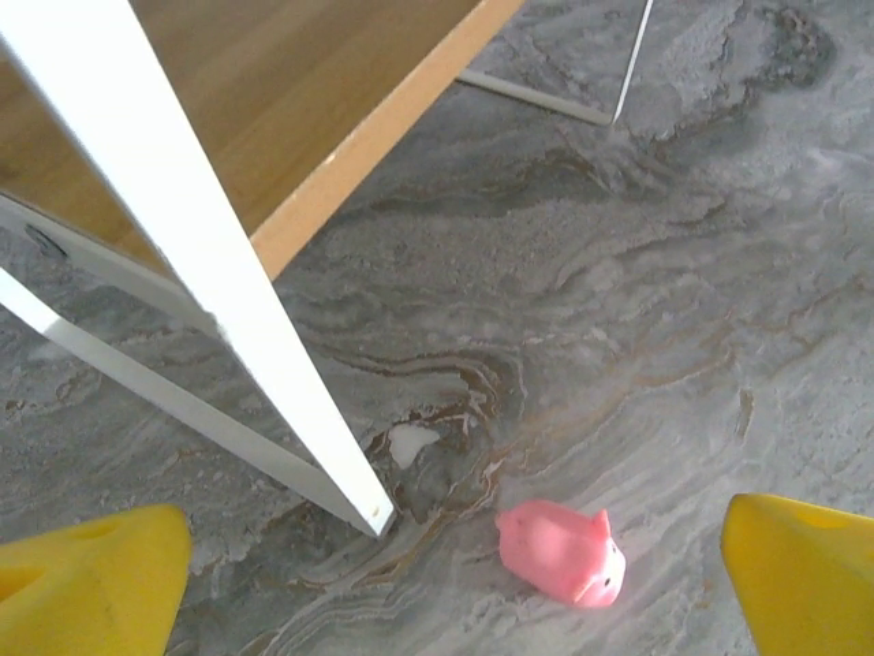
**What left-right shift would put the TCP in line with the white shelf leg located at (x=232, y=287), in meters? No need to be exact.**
left by 0.03

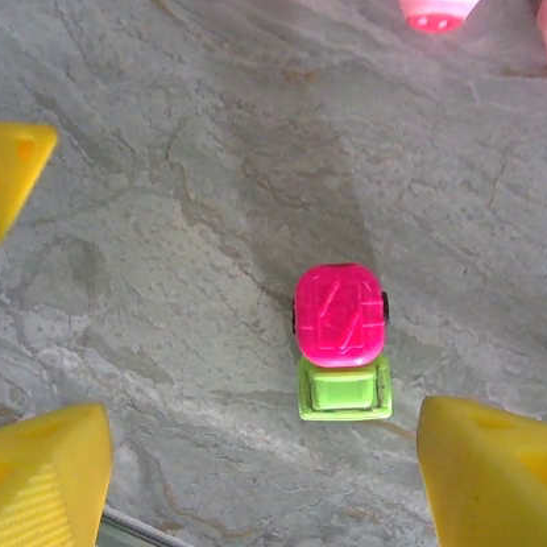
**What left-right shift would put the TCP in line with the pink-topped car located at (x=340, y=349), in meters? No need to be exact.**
right by 0.02

